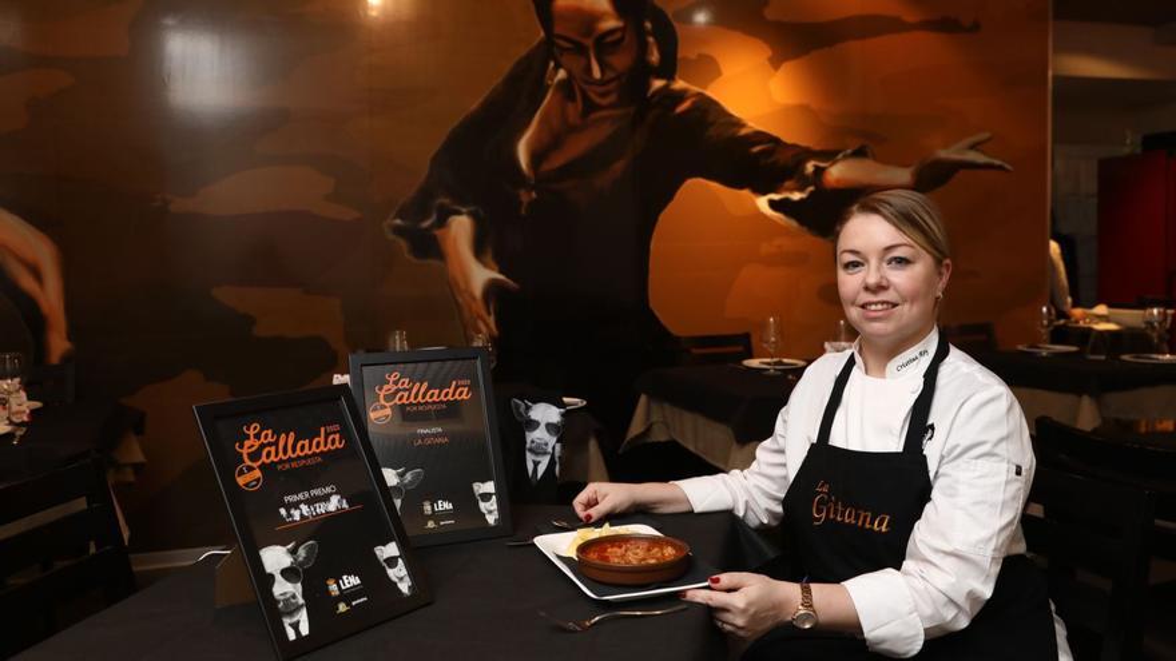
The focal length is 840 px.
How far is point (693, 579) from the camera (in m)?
1.374
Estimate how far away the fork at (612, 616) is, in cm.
110.4
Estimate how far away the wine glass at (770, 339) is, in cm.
390.6
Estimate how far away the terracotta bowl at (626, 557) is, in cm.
125.1
